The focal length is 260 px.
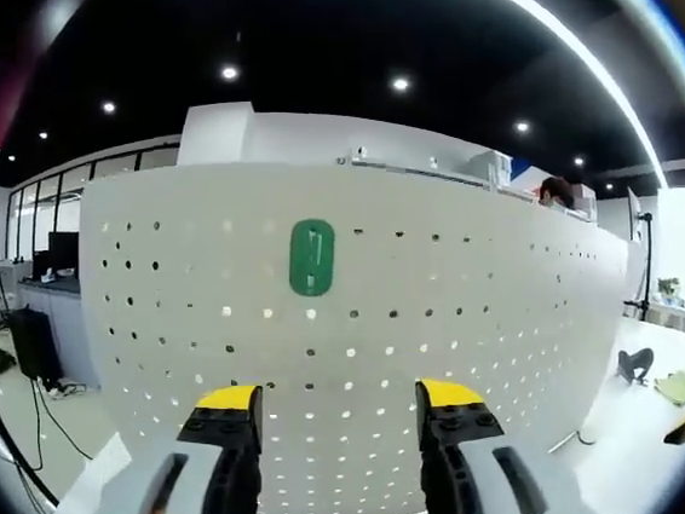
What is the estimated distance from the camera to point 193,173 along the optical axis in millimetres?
135

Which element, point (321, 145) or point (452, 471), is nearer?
point (452, 471)

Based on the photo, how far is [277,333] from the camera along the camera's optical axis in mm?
148

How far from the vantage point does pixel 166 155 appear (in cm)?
264.9

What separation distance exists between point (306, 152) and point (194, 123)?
126.4 centimetres

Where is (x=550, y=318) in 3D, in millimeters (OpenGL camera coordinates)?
(207, -58, -186)

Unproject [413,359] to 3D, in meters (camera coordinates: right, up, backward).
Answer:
(0.050, -0.071, -0.163)

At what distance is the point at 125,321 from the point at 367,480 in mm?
243

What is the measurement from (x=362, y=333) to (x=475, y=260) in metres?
0.10

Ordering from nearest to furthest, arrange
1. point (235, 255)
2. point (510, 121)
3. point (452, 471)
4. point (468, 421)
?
point (452, 471), point (468, 421), point (235, 255), point (510, 121)

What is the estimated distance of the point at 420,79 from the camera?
2.16m

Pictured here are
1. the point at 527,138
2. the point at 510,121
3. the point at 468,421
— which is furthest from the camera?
the point at 527,138

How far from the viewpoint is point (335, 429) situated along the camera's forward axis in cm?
15.8

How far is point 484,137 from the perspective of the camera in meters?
2.81

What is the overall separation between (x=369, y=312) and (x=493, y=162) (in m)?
2.92

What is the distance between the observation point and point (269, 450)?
0.15 m

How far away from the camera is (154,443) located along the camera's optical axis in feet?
0.44

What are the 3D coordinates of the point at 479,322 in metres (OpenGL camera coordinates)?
(0.105, -0.049, -0.170)

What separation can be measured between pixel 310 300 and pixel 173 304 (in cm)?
9.0

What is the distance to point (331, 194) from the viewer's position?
14.8 centimetres

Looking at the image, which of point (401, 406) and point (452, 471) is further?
point (401, 406)

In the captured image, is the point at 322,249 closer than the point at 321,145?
Yes

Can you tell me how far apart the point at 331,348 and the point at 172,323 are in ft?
0.35
